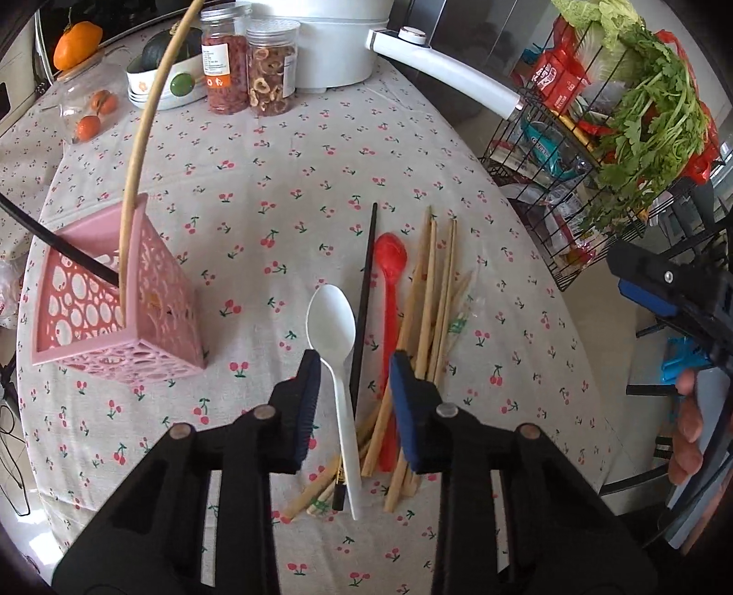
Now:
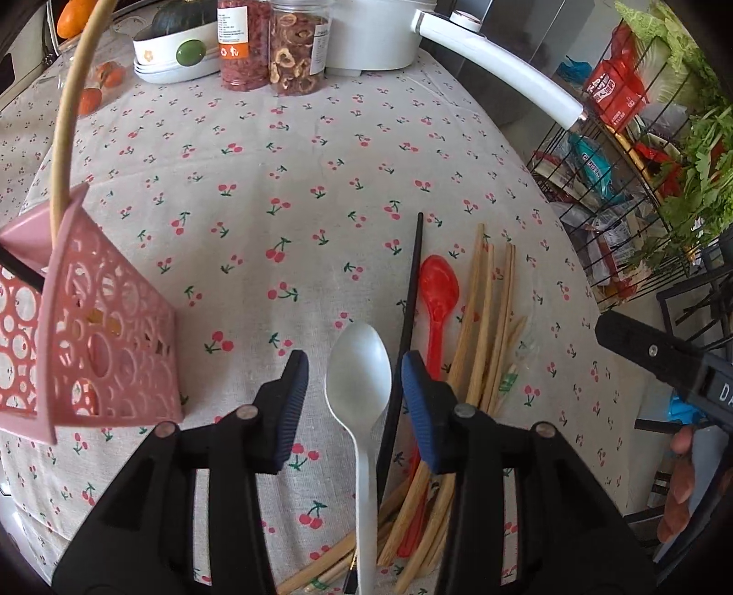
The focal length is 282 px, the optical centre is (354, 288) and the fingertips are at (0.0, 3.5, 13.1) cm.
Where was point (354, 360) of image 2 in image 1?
[329, 310]
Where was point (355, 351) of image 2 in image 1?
[329, 304]
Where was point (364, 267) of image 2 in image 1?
[334, 246]
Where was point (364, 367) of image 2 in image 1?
[337, 314]
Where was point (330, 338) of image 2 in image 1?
[312, 297]
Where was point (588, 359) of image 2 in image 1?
[537, 310]
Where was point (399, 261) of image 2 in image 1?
[361, 240]
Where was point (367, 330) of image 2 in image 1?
[335, 291]
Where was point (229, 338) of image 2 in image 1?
[237, 303]
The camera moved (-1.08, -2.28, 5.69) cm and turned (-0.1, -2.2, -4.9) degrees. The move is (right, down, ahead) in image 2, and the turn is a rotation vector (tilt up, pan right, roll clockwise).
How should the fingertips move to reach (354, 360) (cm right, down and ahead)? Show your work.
In image 1: (329, 310)
Lens distortion: small
With the camera's turn undone = (329, 310) rotated by (0.1, 2.2, 4.9) degrees = (338, 308)
Shift in y = 308 − 360 = -52 px
Pixels from centre = 308 − 288 = 20 px
Depth = (focal length × move down − pixels from centre × move ahead) / shift = (282 × (-2.28) − 20 × 5.69) / (-52) = (-642.96 − 113.8) / (-52) = -756.76 / (-52) = 14.6 cm
Right of the camera ≈ 0.0 cm
Down from the camera ≈ 3.9 cm
From the fingertips = (right, down, depth) − fingertips = (0.0, 3.9, 14.6) − (0.0, 3.5, 13.1) = (0.0, 0.4, 1.5) cm
Would the fingertips close on that exact spot? maybe
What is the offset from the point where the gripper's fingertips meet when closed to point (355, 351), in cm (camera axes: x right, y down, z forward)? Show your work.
In image 1: (329, 304)
Lens distortion: small
With the camera's turn undone = (329, 304) rotated by (0.1, 2.2, 4.9) degrees = (339, 302)
Shift in y = 302 − 351 = -49 px
Pixels from centre = 302 − 288 = 14 px
Depth = (focal length × move down − pixels from centre × move ahead) / shift = (282 × (-2.28) − 14 × 5.69) / (-49) = (-642.96 − 79.66) / (-49) = -722.62 / (-49) = 14.7 cm
Right of the camera = (x − centre x) × depth / focal length = (355 − 354) × 14.7 / 282 = 0.1 cm
Down from the camera = (y − centre y) × depth / focal length = (351 − 288) × 14.7 / 282 = 3.3 cm
From the fingertips = (right, down, depth) − fingertips = (0.1, 3.3, 14.7) − (0.0, 3.5, 13.1) = (0.1, -0.2, 1.6) cm
Would the fingertips close on that exact spot? no
